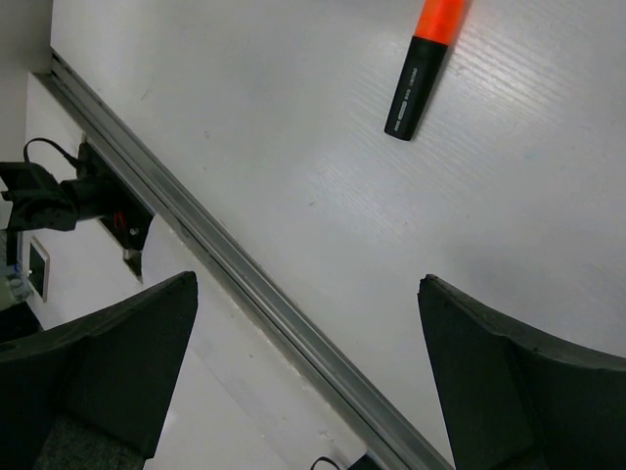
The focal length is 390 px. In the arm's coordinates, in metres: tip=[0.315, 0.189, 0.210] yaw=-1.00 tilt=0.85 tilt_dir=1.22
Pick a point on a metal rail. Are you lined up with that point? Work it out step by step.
Metal rail: at (396, 446)
Spot straight below the gripper: (454, 212)
Error right in the picture ≈ -0.042 m
Error up in the picture ≈ -0.249 m
Picture right, in the arm's axes = (cos(yaw), sin(yaw)) = (cos(-1.00), sin(-1.00)) = (0.540, -0.841)
Picture up, in the arm's axes = (-sin(yaw), cos(yaw)) = (0.841, 0.540)
Move = error right × picture right + error up × picture up = -0.042 × (0.540, -0.841) + (-0.249) × (0.841, 0.540) = (-0.232, -0.099) m
Target = tip + move = (0.315, 0.189) + (-0.232, -0.099) = (0.083, 0.090) m
Length of the move = √((-0.232)² + (-0.099)²) = 0.252 m
Lined up (within 0.02 m)? 0.252 ≥ 0.02, so no
